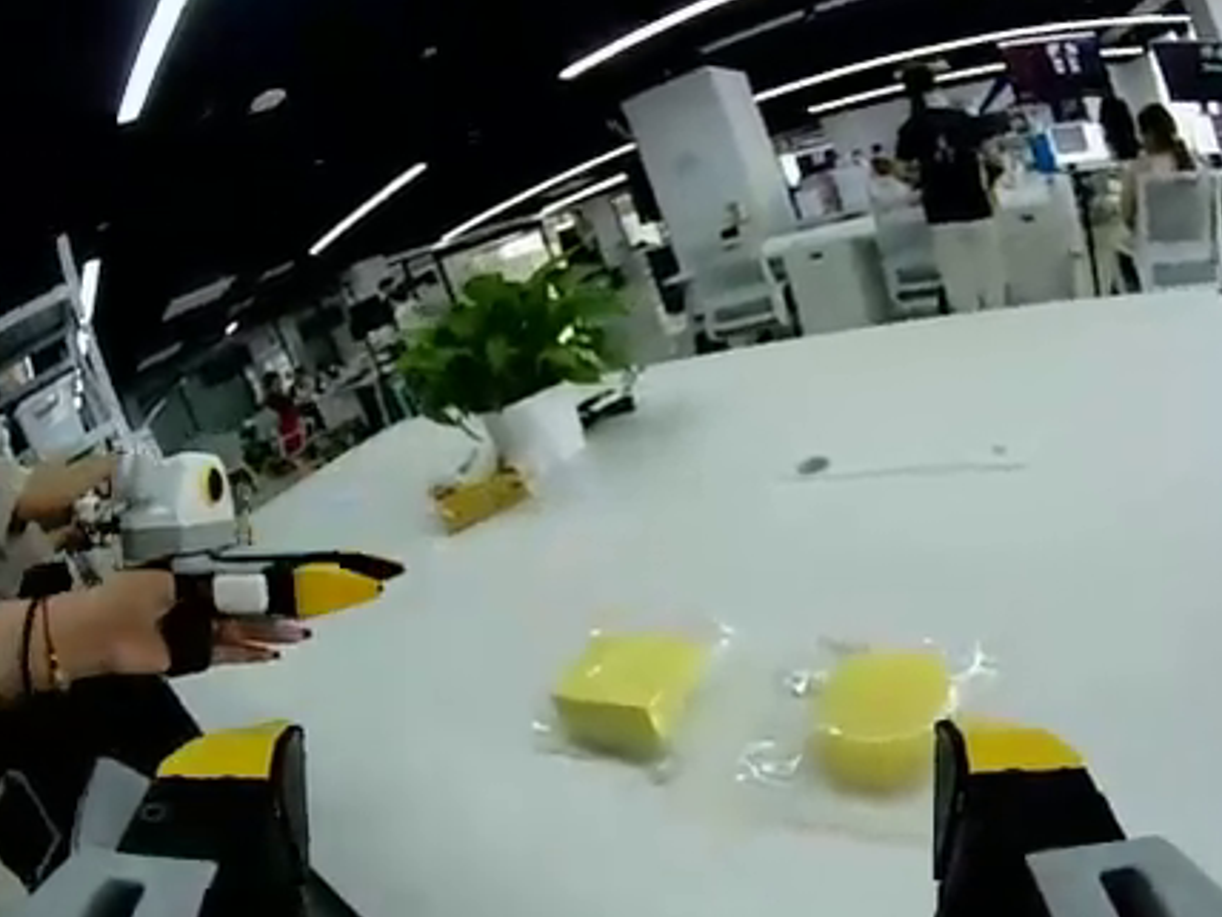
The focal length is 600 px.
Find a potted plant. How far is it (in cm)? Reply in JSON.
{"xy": [503, 349], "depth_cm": 80.8}
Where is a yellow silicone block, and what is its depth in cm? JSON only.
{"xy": [883, 704], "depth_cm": 28.1}
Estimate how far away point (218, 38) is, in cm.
190.1
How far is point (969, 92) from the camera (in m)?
4.497
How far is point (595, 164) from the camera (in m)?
5.204
